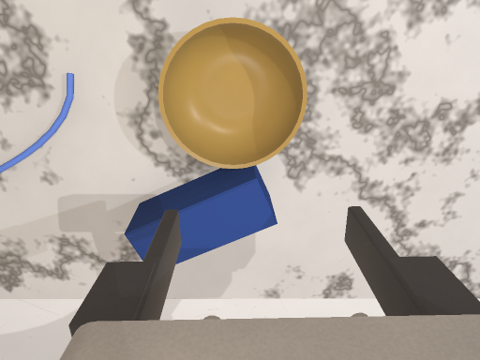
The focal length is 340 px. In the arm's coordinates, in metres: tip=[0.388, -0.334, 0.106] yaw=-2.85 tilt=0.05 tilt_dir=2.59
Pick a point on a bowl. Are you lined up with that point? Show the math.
Bowl: pixel (232, 93)
Going straight down, the gripper lands at: (248, 151)
Offset right in the image ~ -0.010 m
Offset up in the image ~ 0.040 m
Image right, in the arm's axes = (cos(yaw), sin(yaw)) = (cos(-2.85), sin(-2.85)) = (-0.958, -0.287)
Image up, in the arm's axes = (-sin(yaw), cos(yaw)) = (0.287, -0.958)
Move = offset right * image right + offset up * image up = -0.010 * (-0.958, -0.287) + 0.040 * (0.287, -0.958) = (0.021, -0.035) m
Target = tip + move = (0.388, -0.334) + (0.021, -0.035) = (0.409, -0.369) m
Distance to move = sqrt(0.021**2 + (-0.035)**2) = 0.041 m
Lined up (within 0.02 m)? 0.041 >= 0.02, so no
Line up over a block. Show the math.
Block: pixel (206, 212)
Going straight down, the gripper lands at: (248, 151)
Offset right in the image ~ -0.030 m
Offset up in the image ~ -0.032 m
Image right, in the arm's axes = (cos(yaw), sin(yaw)) = (cos(-2.85), sin(-2.85)) = (-0.958, -0.287)
Image up, in the arm's axes = (-sin(yaw), cos(yaw)) = (0.287, -0.958)
Move = offset right * image right + offset up * image up = -0.030 * (-0.958, -0.287) + (-0.032) * (0.287, -0.958) = (0.020, 0.039) m
Target = tip + move = (0.388, -0.334) + (0.020, 0.039) = (0.408, -0.295) m
Distance to move = sqrt(0.020**2 + 0.039**2) = 0.044 m
Lined up to begin with (within 0.02 m)? 0.044 >= 0.02, so no
